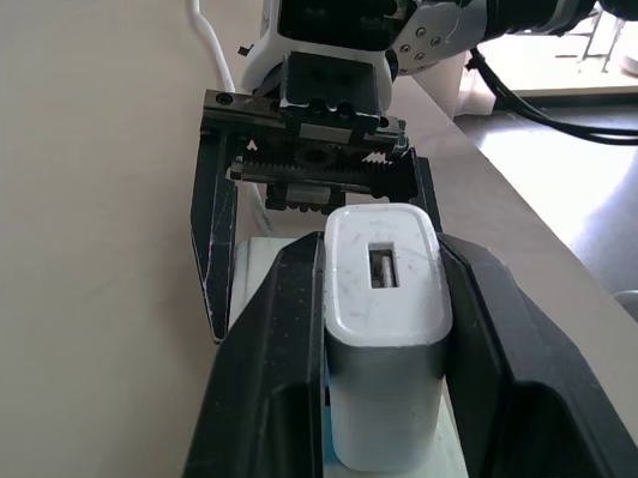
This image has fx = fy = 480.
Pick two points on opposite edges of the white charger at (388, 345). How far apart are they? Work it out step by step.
Actual size ≈ 5.8 cm
Endpoints: (388, 204), (388, 472)
Apparent size = 472 - 204 = 268 px
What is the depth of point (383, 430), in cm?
9.3
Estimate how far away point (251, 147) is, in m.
0.180
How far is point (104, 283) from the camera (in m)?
0.195
